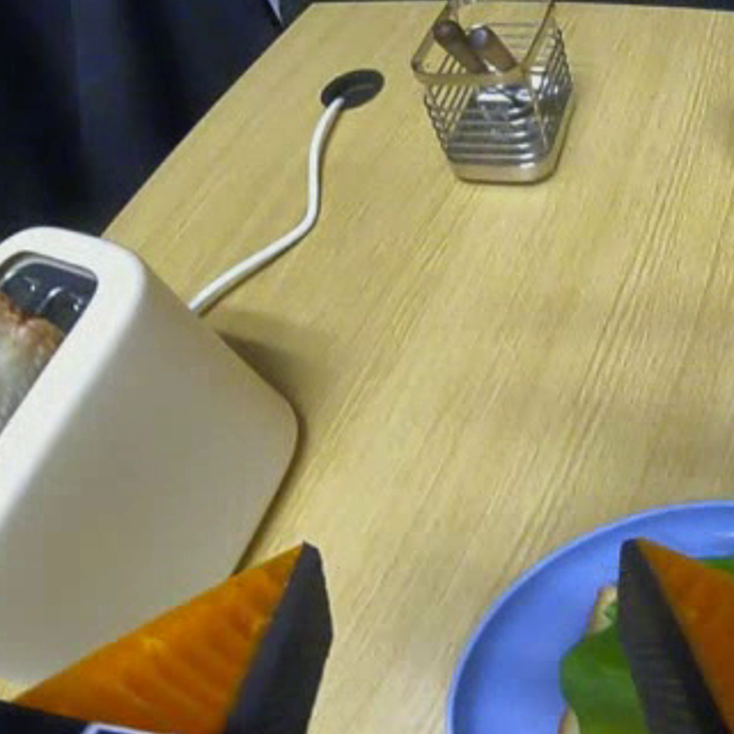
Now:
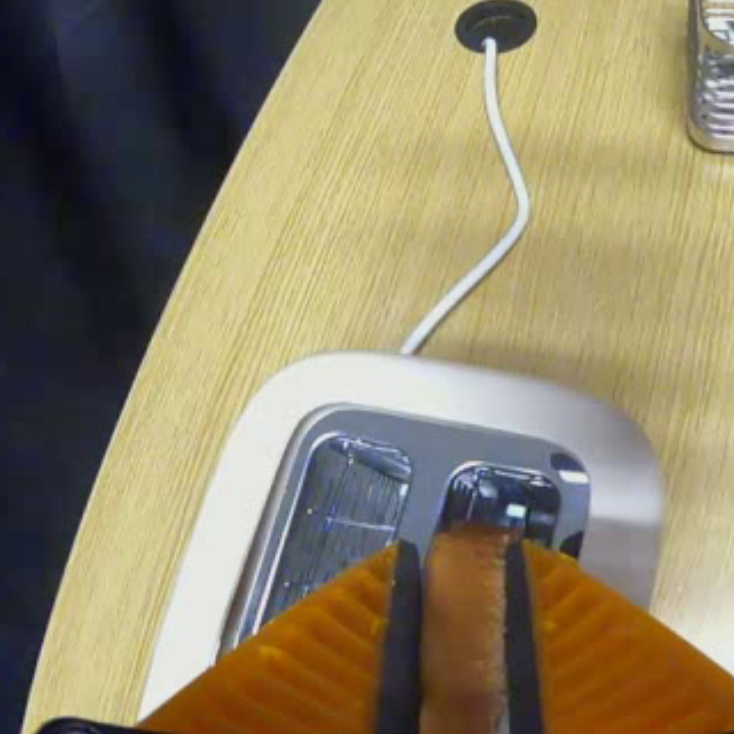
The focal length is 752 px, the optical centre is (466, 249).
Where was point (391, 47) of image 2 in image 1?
[275, 104]
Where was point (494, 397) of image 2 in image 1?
[63, 258]
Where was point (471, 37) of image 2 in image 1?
[329, 98]
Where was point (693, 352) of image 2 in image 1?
[383, 343]
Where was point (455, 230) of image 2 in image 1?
[259, 235]
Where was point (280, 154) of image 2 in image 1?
[173, 181]
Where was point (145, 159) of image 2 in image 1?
hidden
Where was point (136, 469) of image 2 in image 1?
hidden
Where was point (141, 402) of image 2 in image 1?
hidden
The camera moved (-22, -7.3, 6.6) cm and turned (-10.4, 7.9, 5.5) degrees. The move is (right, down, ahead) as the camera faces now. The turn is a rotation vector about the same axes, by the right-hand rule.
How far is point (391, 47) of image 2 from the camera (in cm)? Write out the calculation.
Same point in image 1: (275, 104)
Lens distortion: too large to triangulate
Depth ≈ 51.5 cm
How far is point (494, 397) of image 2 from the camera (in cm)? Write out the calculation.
Same point in image 1: (63, 258)
Lens distortion: too large to triangulate
Depth ≈ 19.8 cm
